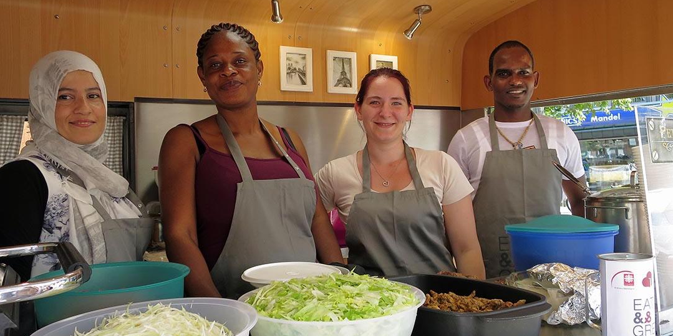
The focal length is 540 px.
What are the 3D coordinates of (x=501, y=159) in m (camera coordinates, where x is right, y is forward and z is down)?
(0.76, 2.51, -0.04)

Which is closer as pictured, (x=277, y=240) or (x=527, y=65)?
(x=277, y=240)

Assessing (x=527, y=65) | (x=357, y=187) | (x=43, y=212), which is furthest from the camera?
(x=527, y=65)

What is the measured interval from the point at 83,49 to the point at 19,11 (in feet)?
1.37

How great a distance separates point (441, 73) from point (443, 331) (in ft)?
13.7

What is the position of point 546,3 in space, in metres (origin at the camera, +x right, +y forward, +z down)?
(1.60, 4.19, -1.26)

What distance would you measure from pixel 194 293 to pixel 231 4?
2.89 meters

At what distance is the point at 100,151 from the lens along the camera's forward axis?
1.88m

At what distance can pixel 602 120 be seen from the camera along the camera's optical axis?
3999 millimetres

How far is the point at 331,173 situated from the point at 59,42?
236 centimetres

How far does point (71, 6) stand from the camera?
3.55m

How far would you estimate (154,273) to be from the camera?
4.28 ft

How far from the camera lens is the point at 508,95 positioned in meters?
2.60

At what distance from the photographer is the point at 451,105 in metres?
5.11

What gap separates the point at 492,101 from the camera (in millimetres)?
4806

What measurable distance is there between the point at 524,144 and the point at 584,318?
51.8 inches

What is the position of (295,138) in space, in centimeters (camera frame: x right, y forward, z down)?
(-17, 219, -12)

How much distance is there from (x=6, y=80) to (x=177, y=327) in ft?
10.3

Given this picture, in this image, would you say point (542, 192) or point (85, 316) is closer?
point (85, 316)

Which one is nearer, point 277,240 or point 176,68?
point 277,240

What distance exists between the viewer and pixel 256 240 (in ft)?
5.87

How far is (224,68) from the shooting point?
1876 mm

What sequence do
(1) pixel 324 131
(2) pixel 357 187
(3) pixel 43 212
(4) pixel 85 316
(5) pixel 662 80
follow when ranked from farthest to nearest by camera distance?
(1) pixel 324 131 > (5) pixel 662 80 > (2) pixel 357 187 > (3) pixel 43 212 > (4) pixel 85 316
